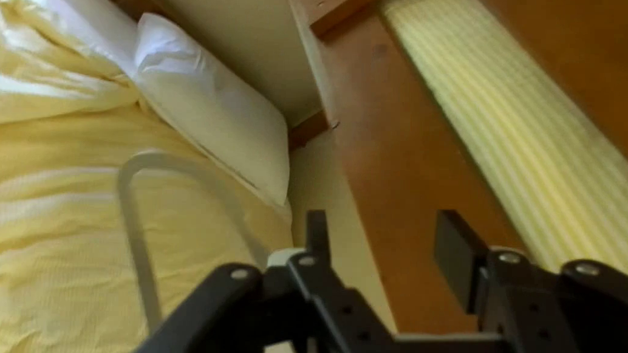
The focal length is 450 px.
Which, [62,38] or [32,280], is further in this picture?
[62,38]

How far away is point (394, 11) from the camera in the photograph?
47.9cm

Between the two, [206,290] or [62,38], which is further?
[62,38]

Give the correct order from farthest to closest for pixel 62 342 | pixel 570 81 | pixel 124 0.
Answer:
pixel 124 0, pixel 62 342, pixel 570 81

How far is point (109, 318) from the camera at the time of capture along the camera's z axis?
33.53 inches

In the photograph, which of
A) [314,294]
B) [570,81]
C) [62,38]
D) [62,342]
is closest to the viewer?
[314,294]

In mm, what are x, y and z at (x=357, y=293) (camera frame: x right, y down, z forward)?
(10, 26, 101)

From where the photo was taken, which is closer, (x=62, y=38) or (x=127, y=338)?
(x=127, y=338)

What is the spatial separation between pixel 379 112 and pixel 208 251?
921mm

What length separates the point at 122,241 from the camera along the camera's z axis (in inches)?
38.74

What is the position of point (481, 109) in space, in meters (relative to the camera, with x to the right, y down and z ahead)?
(0.129, -0.052, 0.347)

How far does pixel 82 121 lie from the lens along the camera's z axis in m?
1.038

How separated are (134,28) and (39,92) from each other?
1.924ft

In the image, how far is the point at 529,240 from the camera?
27.8cm

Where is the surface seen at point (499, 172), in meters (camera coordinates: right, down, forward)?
(0.129, -0.003, 0.312)

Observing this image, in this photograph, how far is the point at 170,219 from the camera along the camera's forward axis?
1154mm

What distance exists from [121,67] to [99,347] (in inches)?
27.99

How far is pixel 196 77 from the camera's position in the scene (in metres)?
1.318

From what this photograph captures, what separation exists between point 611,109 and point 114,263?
915 millimetres

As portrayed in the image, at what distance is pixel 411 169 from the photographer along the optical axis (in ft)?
1.153

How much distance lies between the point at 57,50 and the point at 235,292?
1.123 meters

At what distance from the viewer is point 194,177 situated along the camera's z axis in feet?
4.374

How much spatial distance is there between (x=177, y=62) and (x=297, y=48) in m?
0.586
